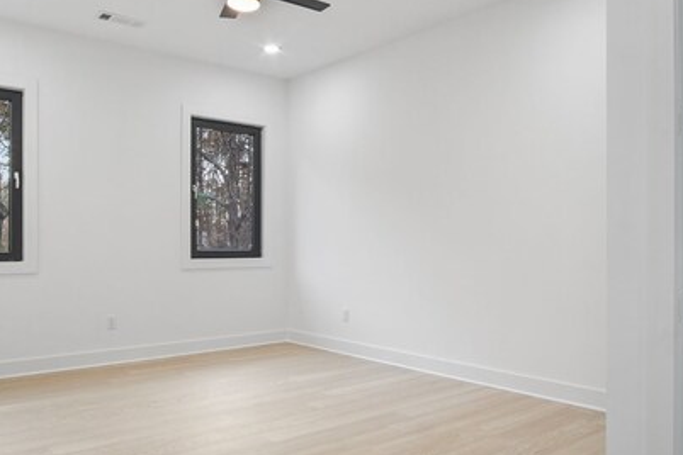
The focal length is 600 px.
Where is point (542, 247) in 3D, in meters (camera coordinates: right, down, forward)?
(1.38, 0.14, 4.01)

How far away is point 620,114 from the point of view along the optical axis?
188 centimetres

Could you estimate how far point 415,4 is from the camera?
4436mm

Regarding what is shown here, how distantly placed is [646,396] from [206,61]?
203 inches

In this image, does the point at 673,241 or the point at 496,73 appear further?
the point at 496,73

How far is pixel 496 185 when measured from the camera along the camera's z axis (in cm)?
433

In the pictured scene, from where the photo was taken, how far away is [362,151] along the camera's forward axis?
18.2ft

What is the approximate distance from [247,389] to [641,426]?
3.06 meters

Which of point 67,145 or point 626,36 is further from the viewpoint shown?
point 67,145

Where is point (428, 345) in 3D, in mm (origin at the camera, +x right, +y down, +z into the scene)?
(720, 969, 4818)

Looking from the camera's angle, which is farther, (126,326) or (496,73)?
(126,326)

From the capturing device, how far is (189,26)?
4958 millimetres

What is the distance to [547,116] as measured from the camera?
4.00 m

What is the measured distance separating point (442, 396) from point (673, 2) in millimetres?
2949

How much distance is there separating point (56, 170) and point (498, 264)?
11.9 feet

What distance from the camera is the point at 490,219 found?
14.3ft

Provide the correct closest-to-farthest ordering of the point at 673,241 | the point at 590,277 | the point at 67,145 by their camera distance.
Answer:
the point at 673,241 < the point at 590,277 < the point at 67,145

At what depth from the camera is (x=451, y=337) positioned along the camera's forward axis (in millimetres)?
4633

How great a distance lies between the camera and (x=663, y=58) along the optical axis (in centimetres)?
180

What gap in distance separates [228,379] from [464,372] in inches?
71.9

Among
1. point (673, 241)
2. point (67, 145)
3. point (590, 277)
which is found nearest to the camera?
point (673, 241)

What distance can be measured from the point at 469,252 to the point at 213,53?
3.02 metres

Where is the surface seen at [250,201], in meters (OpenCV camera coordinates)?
(-0.94, -0.27, 6.37)
